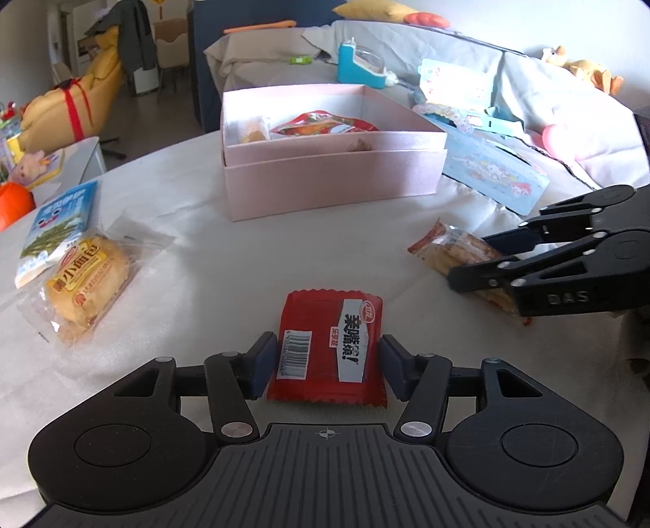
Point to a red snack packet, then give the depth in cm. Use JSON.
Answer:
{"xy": [331, 347], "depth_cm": 14.5}

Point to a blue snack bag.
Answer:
(56, 227)

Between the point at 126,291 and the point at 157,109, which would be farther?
the point at 157,109

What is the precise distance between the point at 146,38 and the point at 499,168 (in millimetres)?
1881

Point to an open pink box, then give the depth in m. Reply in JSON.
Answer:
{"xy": [325, 187], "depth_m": 0.246}

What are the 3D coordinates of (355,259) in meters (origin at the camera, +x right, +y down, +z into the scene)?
(0.021, -0.005, 0.217)

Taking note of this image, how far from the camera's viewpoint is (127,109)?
2.389 meters

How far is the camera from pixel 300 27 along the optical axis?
1.442m

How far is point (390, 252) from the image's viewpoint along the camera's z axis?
224mm

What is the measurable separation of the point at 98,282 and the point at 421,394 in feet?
0.622

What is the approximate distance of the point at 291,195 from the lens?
242 millimetres

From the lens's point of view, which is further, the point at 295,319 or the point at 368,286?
the point at 368,286

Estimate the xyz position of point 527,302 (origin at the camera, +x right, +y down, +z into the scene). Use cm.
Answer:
(10.0, 1.8, 12.7)

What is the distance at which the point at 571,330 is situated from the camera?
0.175 m

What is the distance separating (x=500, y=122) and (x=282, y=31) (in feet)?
4.366

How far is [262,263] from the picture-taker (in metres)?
0.210

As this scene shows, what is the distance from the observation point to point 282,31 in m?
1.319

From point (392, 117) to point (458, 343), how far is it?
27.5 centimetres

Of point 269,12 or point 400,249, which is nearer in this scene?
point 400,249

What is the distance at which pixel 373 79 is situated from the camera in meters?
0.892
